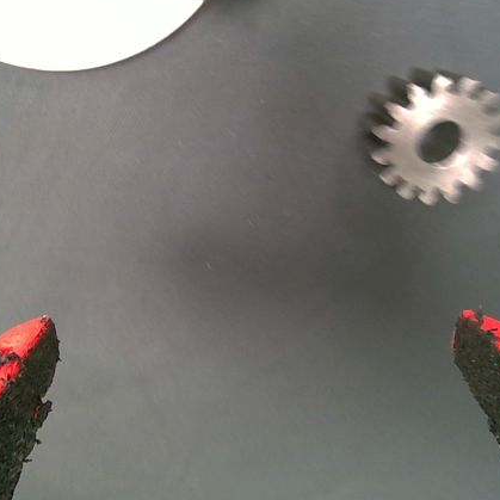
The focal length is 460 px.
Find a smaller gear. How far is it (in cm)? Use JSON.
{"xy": [440, 141], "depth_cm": 15.2}
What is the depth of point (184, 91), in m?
0.167
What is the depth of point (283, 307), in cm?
20.4
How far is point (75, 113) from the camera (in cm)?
17.1
